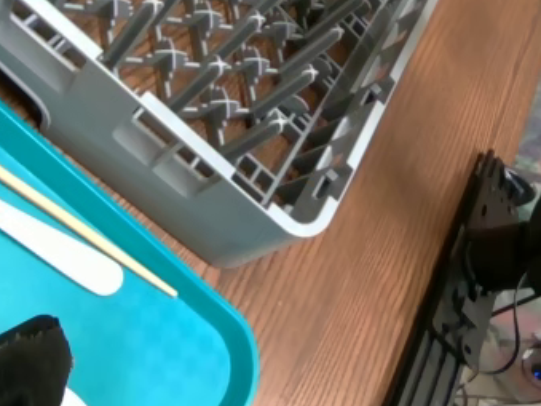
Operator: does the gripper need to shift right to line up with the teal tray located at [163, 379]
Robot: no
Operator: I'm the arm. In my wrist camera, how far is the teal tray above or below where I'm pointing? (Unit: centimeters) A rough figure will do. Positive means down.
Robot: +20
